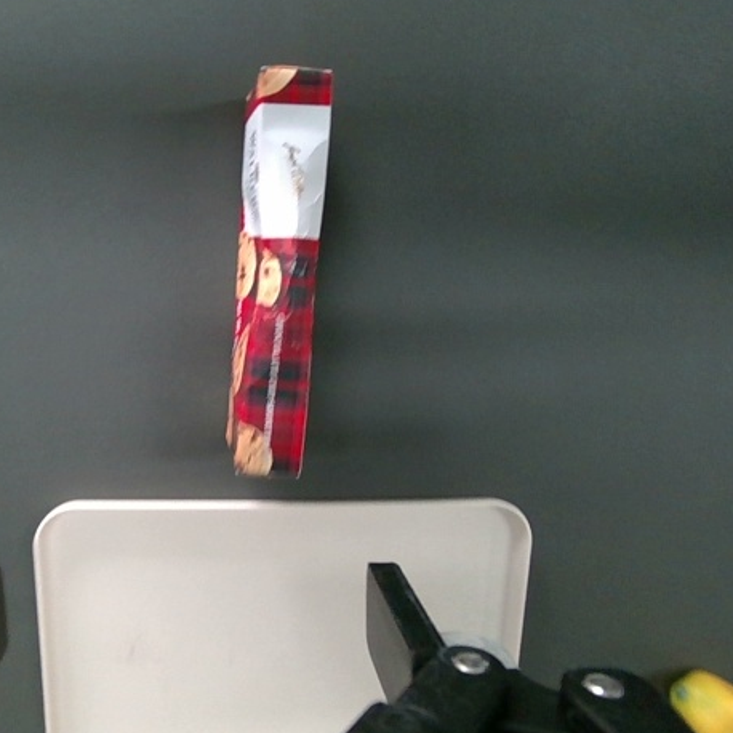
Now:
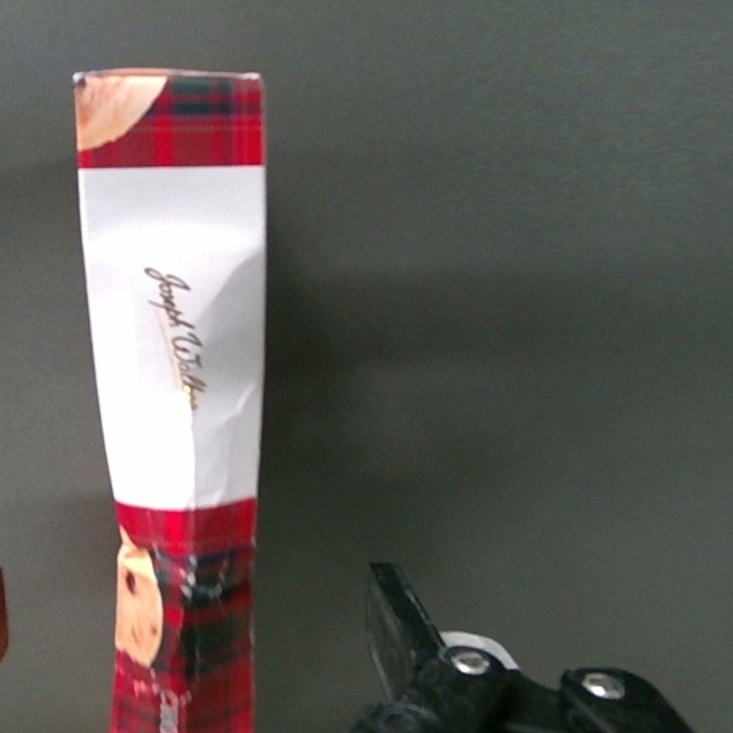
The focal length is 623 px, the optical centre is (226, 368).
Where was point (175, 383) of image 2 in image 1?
[292, 188]
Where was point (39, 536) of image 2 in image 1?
[191, 293]
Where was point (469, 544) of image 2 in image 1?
[406, 315]
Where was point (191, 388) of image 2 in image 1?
[298, 190]
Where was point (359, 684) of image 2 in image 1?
[346, 387]
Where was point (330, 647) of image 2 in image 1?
[332, 365]
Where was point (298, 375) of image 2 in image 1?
[325, 219]
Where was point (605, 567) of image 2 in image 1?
[475, 331]
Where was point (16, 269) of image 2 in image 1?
[193, 155]
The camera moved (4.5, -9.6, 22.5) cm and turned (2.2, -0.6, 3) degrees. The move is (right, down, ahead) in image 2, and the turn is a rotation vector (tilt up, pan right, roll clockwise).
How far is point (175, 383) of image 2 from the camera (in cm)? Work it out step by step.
Match in image 1: (292, 188)
Lens distortion: small
With the camera's turn undone = (292, 188) rotated by (-2.2, 0.6, -3) degrees = (289, 210)
Disparity in y = 210 − 383 = -173 px
Pixels from centre = 210 − 368 = -158 px
Depth = (focal length × move down − pixels from centre × move ahead) / disparity = (623 × (-9.6) − (-158) × 22.5) / (-173) = (-5980.8 − (-3555)) / (-173) = -2425.8 / (-173) = 14.0 cm
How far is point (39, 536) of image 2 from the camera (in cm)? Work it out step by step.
Match in image 1: (191, 293)
Lens distortion: small
With the camera's turn undone = (191, 293) rotated by (-2.2, 0.6, -3) degrees = (194, 319)
Disparity in y = 319 − 536 = -217 px
Pixels from centre = 319 − 368 = -49 px
Depth = (focal length × move down − pixels from centre × move ahead) / disparity = (623 × (-9.6) − (-49) × 22.5) / (-217) = (-5980.8 − (-1102.5)) / (-217) = -4878.3 / (-217) = 22.5 cm
